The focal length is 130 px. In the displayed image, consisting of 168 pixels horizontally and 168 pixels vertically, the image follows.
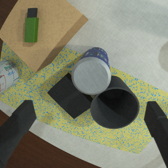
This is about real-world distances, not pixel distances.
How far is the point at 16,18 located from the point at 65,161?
168.8 cm

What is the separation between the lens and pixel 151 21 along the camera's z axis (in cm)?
24.5

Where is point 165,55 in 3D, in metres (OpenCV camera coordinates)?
(0.191, -0.069, 0.267)

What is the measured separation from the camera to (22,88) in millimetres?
353

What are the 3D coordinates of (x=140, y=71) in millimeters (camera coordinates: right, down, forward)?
(132, -30, 291)

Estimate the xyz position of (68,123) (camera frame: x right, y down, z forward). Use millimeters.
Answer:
(-45, 113, 373)

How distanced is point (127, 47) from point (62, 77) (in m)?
0.170

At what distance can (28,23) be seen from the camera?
191 millimetres

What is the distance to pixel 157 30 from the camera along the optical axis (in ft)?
0.818

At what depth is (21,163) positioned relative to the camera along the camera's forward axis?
5.658 feet

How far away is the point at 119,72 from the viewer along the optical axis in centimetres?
29.8

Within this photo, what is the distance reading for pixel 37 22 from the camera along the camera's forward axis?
198 mm

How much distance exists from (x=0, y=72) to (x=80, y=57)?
0.192m

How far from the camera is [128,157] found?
0.403m

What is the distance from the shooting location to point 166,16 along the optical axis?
9.20 inches
